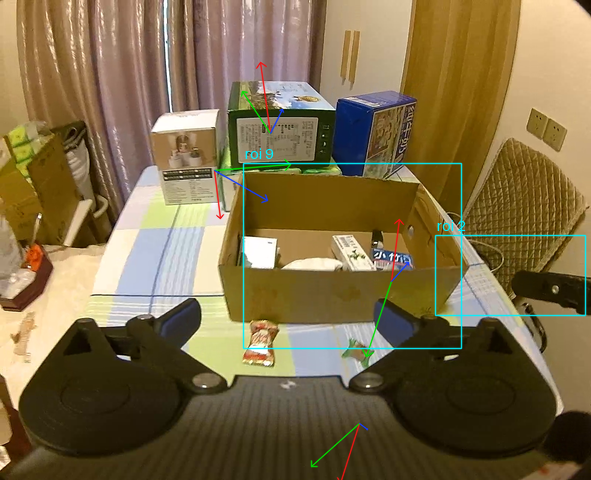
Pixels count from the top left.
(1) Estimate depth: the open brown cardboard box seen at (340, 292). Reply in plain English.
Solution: The open brown cardboard box seen at (340, 292) lies at roughly 13.5 in from the camera.
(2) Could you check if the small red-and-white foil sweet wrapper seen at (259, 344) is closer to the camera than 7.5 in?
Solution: No.
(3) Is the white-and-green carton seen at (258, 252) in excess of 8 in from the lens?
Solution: Yes.
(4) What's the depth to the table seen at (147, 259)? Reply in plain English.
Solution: Looking through the camera, the table seen at (147, 259) is about 18.8 in away.
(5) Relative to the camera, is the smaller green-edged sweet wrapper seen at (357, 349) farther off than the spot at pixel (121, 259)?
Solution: No.
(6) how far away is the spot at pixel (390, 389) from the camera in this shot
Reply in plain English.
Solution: The depth of the spot at pixel (390, 389) is 2.2 in.
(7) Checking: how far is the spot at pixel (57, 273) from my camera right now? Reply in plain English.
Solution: Looking through the camera, the spot at pixel (57, 273) is about 29.0 in away.
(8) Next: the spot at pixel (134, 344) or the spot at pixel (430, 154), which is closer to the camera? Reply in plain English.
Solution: The spot at pixel (134, 344) and the spot at pixel (430, 154) differ in depth, and the closer of them is the spot at pixel (134, 344).
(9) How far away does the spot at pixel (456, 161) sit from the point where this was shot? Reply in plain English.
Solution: The distance between the lens and the spot at pixel (456, 161) is 35.2 in.
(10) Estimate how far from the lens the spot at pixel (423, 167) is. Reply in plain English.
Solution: Seen from the camera, the spot at pixel (423, 167) lies at a depth of 34.7 in.
